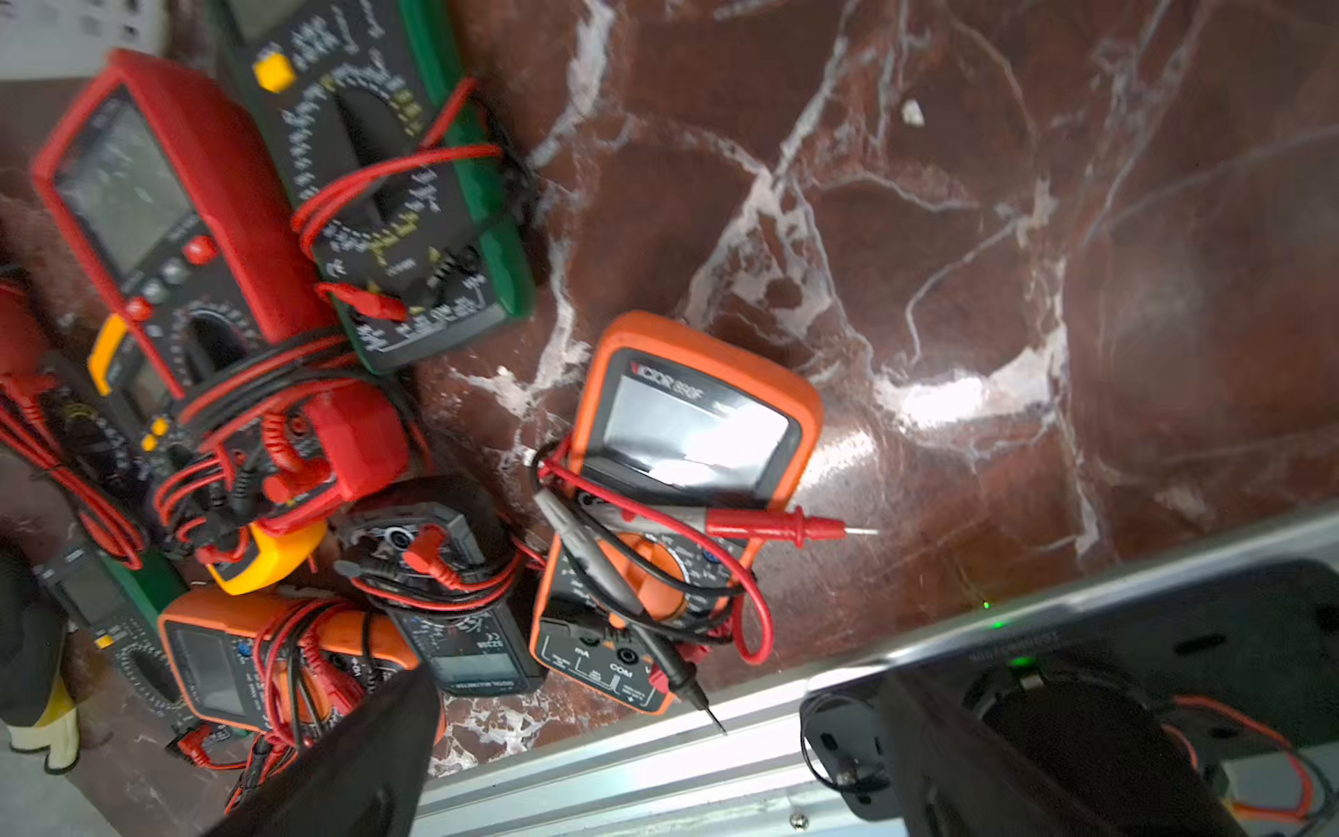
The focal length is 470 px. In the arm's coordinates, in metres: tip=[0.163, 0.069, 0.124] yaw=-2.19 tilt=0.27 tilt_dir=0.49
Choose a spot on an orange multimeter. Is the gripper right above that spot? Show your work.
Orange multimeter: pixel (681, 493)
Going straight down, the gripper lands at: (711, 490)
Error right in the image ≈ -0.011 m
Error up in the image ≈ -0.002 m
Image right, in the arm's axes = (cos(yaw), sin(yaw)) = (cos(-2.19), sin(-2.19)) = (-0.580, -0.814)
Image up, in the arm's axes = (-sin(yaw), cos(yaw)) = (0.814, -0.580)
Move = error right * image right + error up * image up = -0.011 * (-0.580, -0.814) + (-0.002) * (0.814, -0.580) = (0.005, 0.010) m
New position = tip + move = (0.163, 0.069) + (0.005, 0.010) = (0.168, 0.079) m
Length of the move = sqrt(0.005^2 + 0.010^2) = 0.011 m
Lined up (within 0.02 m)? 0.011 < 0.02, so yes
